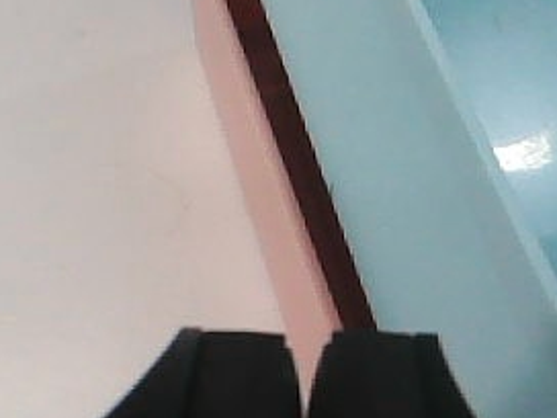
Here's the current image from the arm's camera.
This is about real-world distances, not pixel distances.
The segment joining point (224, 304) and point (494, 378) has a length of 20 cm.
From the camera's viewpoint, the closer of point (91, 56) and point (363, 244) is point (363, 244).
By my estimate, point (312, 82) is 29 cm from the camera.
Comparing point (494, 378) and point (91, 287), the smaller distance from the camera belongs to point (494, 378).
